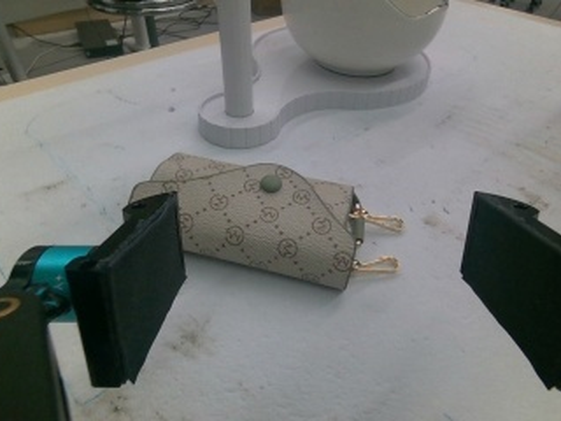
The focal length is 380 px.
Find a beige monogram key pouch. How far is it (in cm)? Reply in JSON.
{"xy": [269, 220], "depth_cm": 17.3}
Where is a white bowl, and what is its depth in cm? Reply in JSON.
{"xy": [360, 35], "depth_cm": 28.0}
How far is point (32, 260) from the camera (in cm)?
7.8
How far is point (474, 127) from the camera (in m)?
0.303
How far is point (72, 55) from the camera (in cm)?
197.8
